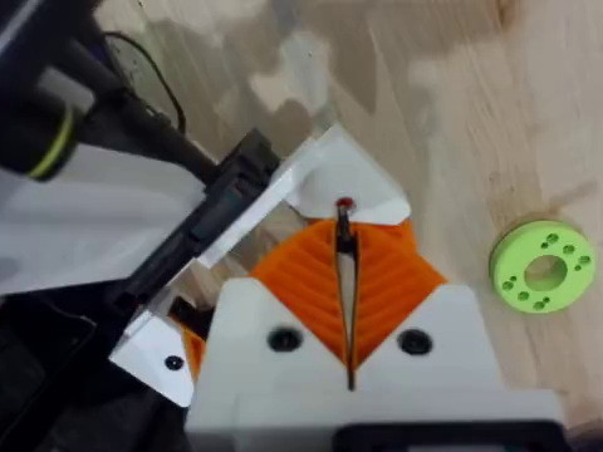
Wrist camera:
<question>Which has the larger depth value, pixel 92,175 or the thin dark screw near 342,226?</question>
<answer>That would be the thin dark screw near 342,226.</answer>
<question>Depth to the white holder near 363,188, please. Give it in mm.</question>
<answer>I'd estimate 216 millimetres.</answer>
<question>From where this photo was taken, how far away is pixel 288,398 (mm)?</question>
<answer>Looks like 116 millimetres.</answer>
